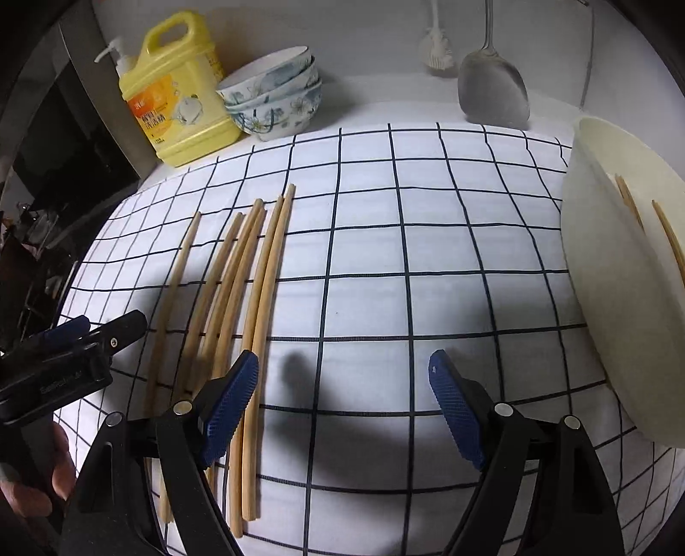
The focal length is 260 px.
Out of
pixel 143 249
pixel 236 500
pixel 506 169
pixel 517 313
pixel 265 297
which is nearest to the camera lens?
pixel 236 500

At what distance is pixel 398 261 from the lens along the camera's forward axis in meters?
0.16

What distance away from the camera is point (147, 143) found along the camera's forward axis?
310mm

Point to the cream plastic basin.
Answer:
(600, 264)

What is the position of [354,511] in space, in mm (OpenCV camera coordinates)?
(5, 103, 91)

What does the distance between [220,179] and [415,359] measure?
0.25m

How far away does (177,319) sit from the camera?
160 mm

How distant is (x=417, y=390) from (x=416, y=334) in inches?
1.16

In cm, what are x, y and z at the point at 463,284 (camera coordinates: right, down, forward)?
(6.9, -0.4, 14.1)

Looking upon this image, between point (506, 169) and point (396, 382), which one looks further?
point (506, 169)

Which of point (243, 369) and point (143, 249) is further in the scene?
point (143, 249)

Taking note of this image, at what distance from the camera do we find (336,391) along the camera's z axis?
124mm

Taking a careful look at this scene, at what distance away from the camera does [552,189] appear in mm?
169

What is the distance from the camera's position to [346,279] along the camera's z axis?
155 millimetres

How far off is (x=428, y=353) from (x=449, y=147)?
0.18m

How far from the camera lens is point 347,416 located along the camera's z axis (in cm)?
11.7

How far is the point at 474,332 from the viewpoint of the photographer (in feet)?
0.42

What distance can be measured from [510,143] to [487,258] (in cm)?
15.1
